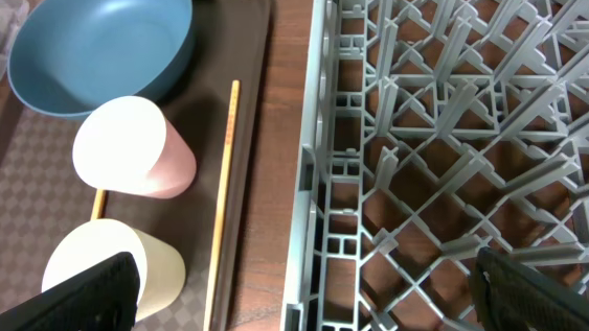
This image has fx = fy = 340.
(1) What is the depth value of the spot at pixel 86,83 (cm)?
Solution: Approx. 39 centimeters
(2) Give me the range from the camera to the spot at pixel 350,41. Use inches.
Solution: Approx. 13 inches
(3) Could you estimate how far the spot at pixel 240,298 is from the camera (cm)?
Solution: Approx. 29 centimeters
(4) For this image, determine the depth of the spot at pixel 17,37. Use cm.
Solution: Approx. 36 centimeters
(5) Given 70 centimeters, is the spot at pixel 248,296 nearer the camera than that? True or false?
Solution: True
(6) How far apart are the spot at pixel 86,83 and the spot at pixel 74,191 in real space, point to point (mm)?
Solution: Approx. 127 millimeters
